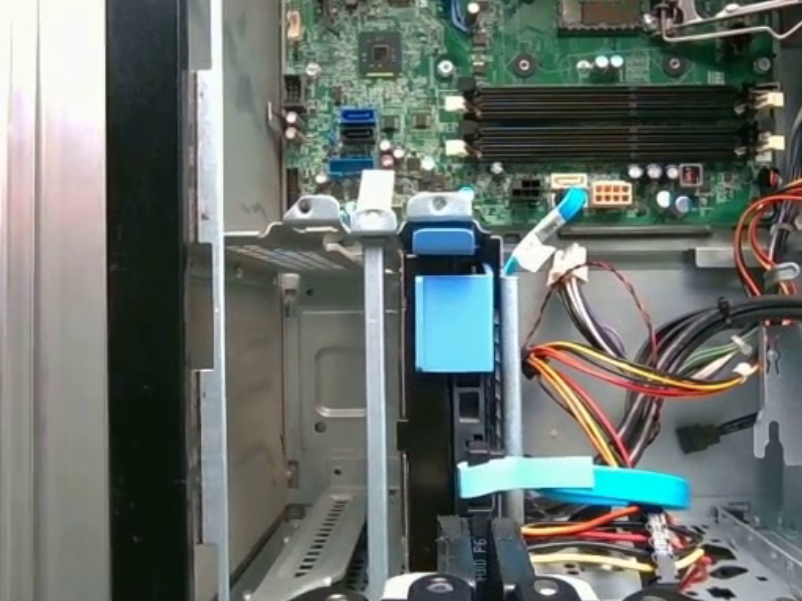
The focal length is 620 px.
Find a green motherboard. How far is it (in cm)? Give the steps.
Position in the image: (463, 7)
Edges: (286, 73), (769, 73)
Size in the image = 769 - 286 = 483 px
Physical size ≈ 24.0 cm
Depth = focal length × physical size / size in the image = 620 × 24.0 / 483 = 30.8 cm
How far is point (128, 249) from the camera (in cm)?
15.1
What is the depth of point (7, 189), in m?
0.328
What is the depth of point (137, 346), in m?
0.151
